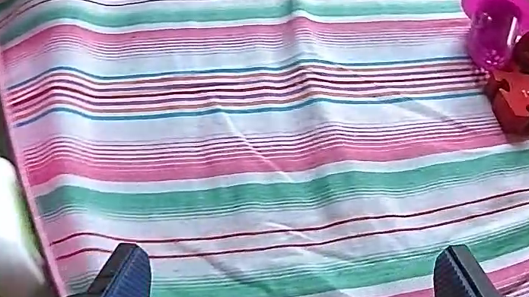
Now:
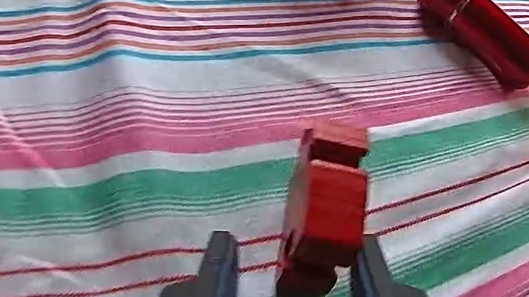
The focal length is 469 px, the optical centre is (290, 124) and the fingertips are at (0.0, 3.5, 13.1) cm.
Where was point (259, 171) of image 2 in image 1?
[415, 173]
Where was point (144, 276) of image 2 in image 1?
[349, 233]
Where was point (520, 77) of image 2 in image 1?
out of view
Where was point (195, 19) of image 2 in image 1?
[364, 76]
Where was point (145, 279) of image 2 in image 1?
[350, 235]
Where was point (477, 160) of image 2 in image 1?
out of view
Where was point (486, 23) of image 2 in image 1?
out of view
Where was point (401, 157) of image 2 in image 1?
[500, 166]
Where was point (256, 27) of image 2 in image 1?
[404, 81]
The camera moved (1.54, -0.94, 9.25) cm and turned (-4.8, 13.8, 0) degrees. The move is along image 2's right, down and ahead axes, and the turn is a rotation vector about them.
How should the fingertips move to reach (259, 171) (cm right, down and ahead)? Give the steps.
Match in image 1: (415, 173)
Lens distortion: too large to triangulate
Estimated depth: about 14.9 cm
Right of the camera = (x - centre x) * depth / focal length = (259 - 290) * 14.9 / 469 = -1.0 cm
Down from the camera = (y - centre y) * depth / focal length = (171 - 124) * 14.9 / 469 = 1.5 cm
Offset = (right, down, depth) - fingertips = (-1.0, 1.5, 14.9) - (0.0, 3.5, 13.1) = (-1.0, -2.0, 1.8) cm
Between the fingers? no
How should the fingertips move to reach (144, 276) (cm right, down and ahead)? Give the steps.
Match in image 1: (349, 233)
Lens distortion: too large to triangulate
Estimated depth: about 11.9 cm
Right of the camera: about -4.0 cm
Down from the camera: about 4.2 cm
Offset = (right, down, depth) - fingertips = (-4.0, 4.2, 11.9) - (0.0, 3.5, 13.1) = (-4.0, 0.7, -1.2) cm
Between the fingers? maybe
